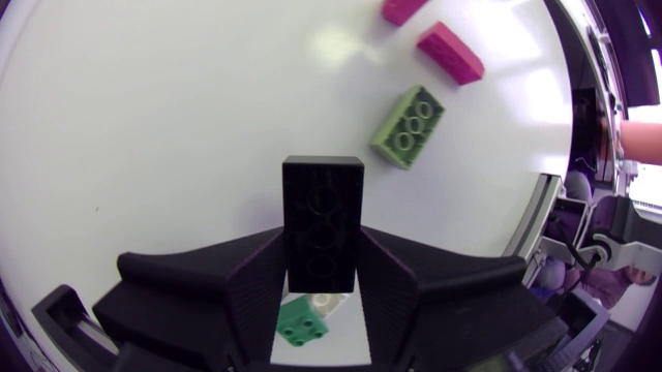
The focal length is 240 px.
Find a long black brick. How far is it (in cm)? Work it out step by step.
Location: (323, 221)
Edge pixels: (283, 225), (359, 225)
Size in pixels = 359 - 283 = 76 px
True size ≈ 3.3 cm
Distance = focal length × true size / size in pixels = 240 × 3.3 / 76 = 10.4 cm
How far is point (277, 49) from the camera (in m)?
0.165
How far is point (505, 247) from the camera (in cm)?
22.5
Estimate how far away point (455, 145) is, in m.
0.197
